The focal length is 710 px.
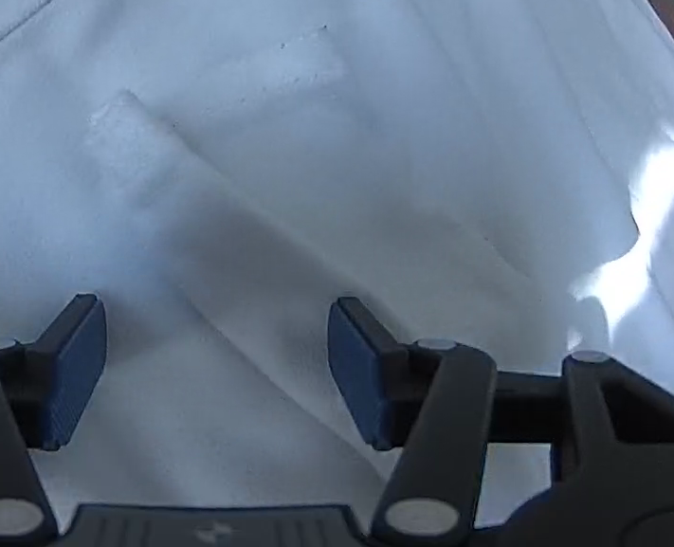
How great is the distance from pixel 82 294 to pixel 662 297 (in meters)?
0.288

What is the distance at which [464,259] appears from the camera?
0.237 meters

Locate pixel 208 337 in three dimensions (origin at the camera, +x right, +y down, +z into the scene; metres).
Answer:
(-0.031, 0.016, 0.172)

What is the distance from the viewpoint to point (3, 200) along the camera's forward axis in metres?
0.149

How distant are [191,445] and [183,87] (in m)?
0.095

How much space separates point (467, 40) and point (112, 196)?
0.644 feet

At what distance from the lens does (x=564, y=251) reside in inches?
11.45

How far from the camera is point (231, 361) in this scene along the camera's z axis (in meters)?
0.174

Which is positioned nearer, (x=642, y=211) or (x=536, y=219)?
(x=536, y=219)

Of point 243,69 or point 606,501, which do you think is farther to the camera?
point 243,69

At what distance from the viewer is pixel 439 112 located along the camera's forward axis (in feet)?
0.819

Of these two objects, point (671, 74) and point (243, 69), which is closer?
point (243, 69)

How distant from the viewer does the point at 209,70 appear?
19.3 centimetres

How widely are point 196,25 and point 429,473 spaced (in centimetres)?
15.8

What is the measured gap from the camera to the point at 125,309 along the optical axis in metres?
0.161

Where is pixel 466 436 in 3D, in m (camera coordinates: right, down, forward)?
(0.016, 0.020, 0.085)

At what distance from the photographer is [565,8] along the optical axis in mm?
406

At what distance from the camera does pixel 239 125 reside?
0.640 ft

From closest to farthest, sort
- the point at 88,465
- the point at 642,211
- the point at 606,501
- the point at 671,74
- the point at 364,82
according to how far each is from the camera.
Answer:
the point at 606,501 → the point at 88,465 → the point at 364,82 → the point at 642,211 → the point at 671,74

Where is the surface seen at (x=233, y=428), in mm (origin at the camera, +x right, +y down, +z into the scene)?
(-24, 37, 168)

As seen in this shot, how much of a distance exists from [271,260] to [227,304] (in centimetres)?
1.6

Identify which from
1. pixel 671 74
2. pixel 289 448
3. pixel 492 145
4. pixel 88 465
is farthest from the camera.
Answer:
pixel 671 74

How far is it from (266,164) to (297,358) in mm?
56
